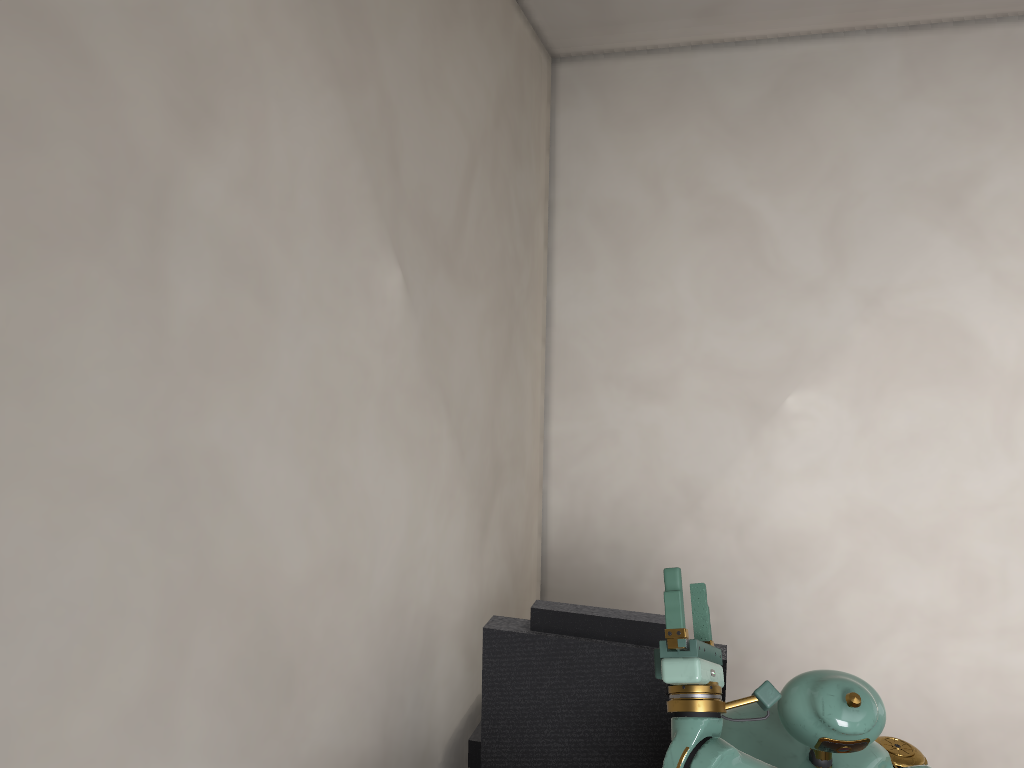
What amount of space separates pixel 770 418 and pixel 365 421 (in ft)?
5.985

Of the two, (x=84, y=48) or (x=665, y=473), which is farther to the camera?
(x=665, y=473)

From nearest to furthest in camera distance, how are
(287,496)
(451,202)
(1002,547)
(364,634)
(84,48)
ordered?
(84,48), (287,496), (364,634), (451,202), (1002,547)

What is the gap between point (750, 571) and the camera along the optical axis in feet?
9.432

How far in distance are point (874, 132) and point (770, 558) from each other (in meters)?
1.632

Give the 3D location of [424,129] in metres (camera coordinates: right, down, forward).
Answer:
(-0.213, -0.620, 1.789)

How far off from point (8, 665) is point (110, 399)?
30.9cm

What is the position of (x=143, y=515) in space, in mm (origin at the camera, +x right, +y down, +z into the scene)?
(-482, 172, 961)

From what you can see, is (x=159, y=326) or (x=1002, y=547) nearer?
(x=159, y=326)

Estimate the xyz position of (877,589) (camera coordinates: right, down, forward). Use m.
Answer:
(1.368, 0.769, 2.750)

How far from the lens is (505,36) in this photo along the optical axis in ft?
7.828

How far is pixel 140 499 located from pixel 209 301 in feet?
0.972

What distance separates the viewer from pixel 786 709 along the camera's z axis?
47.48 inches

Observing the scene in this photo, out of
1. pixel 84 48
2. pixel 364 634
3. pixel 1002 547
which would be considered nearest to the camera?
pixel 84 48

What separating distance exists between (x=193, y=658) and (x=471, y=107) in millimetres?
1616

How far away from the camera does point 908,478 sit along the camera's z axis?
2700mm

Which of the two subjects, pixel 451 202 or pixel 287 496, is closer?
pixel 287 496

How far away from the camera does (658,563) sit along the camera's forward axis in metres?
2.974

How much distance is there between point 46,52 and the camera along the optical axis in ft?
2.635

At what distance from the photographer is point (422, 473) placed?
185.1cm

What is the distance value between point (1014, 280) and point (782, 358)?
808 millimetres

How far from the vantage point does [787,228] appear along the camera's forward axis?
277.0cm

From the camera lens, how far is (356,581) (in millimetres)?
1533
